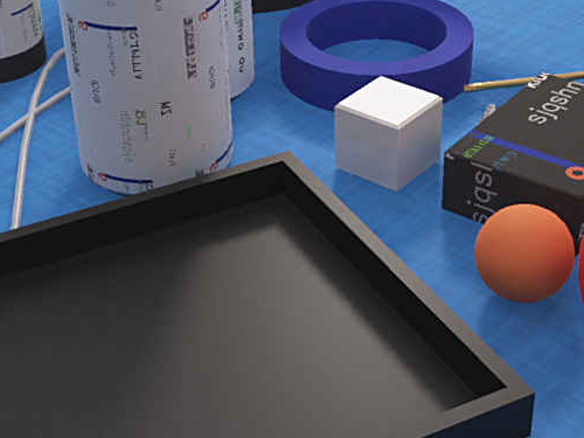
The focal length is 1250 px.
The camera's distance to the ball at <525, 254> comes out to 19.1 in.
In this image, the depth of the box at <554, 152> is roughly 21.6 in.
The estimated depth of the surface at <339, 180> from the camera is 23.3 in.
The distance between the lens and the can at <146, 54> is 21.1 in.
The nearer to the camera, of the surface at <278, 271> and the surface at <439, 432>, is the surface at <439, 432>.
